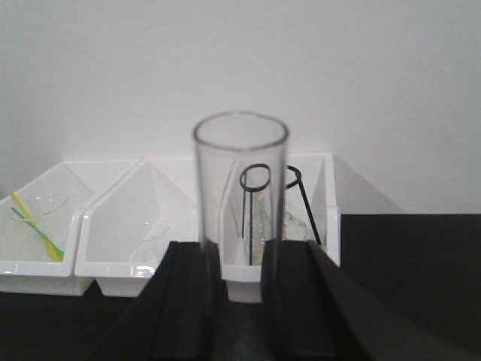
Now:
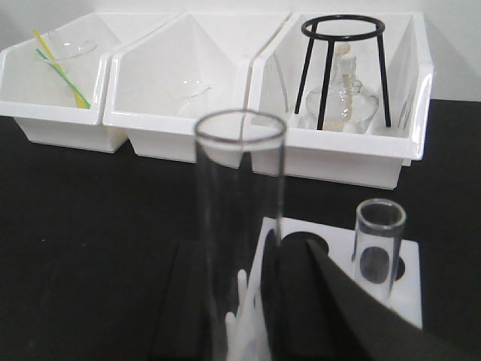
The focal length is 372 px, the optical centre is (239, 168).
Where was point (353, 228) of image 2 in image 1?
hidden
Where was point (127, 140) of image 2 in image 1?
[94, 282]
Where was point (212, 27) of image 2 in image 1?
[167, 170]
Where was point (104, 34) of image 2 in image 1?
[72, 181]
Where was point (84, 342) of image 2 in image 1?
out of view
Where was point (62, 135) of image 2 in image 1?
[34, 284]
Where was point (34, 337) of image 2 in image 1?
out of view
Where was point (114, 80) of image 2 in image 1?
[85, 235]
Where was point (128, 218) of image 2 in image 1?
out of view
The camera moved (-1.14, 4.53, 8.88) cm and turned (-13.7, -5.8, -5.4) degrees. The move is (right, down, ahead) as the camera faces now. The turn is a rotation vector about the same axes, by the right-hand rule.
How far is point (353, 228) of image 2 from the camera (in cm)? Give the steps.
In image 1: hidden, so can't triangulate
Estimated depth ~ 32.2 cm
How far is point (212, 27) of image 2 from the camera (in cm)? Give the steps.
In image 1: (167, 170)
Lens distortion: small
With the camera's turn undone = (167, 170) rotated by (13.7, 5.8, 5.4) degrees = (208, 75)
Disparity in y = 75 - 27 = 48 px
Pixels from centre = 75 - 168 = -93 px
Depth = (focal length * move down - pixels from centre * move ahead) / disparity = (372 * 4.53 - (-93) * 8.88) / 48 = (1685.16 - (-825.84)) / 48 = 2511 / 48 = 52.3 cm
